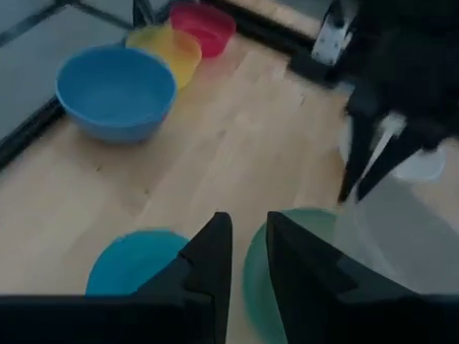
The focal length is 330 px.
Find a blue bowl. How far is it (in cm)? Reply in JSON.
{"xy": [115, 82], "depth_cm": 47.1}
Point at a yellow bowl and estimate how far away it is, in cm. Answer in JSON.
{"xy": [165, 42], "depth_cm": 59.0}
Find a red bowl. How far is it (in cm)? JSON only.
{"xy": [199, 19], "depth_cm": 65.0}
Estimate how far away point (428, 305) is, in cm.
3.6
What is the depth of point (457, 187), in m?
0.554
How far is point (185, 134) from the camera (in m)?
0.489
